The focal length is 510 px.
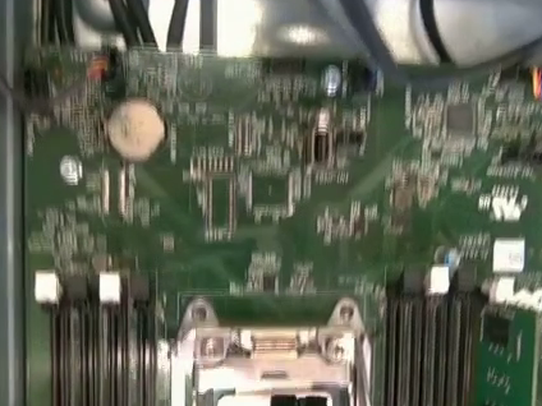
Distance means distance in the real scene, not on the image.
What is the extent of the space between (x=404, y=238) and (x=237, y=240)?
65 mm

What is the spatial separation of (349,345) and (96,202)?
10.7cm

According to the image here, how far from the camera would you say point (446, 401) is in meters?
0.194

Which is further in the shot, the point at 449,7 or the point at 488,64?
the point at 449,7

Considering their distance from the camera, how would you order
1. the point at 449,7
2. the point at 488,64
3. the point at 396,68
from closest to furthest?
the point at 396,68
the point at 488,64
the point at 449,7

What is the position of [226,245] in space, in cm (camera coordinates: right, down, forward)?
(-1.6, 1.6, 18.9)

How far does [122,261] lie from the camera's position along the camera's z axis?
185 mm

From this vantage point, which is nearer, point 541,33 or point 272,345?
point 272,345

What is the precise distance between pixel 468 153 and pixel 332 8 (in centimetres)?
8.0

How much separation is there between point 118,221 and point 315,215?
0.073m

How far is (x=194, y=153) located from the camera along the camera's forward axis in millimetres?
188

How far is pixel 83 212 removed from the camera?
0.183 meters

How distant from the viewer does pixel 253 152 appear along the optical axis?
0.190 meters

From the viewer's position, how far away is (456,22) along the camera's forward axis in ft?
0.692

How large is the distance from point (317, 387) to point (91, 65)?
0.137 metres

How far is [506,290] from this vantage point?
0.179 m

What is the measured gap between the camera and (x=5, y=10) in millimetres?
171

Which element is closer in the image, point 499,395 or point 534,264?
point 499,395

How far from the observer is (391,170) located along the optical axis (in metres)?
0.196

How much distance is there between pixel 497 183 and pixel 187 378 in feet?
0.465

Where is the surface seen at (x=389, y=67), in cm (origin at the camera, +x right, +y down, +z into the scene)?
(3.9, -4.5, 16.8)

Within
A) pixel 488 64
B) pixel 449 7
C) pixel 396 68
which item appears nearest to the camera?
pixel 396 68

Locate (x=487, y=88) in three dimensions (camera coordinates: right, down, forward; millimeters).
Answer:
(85, -45, 200)
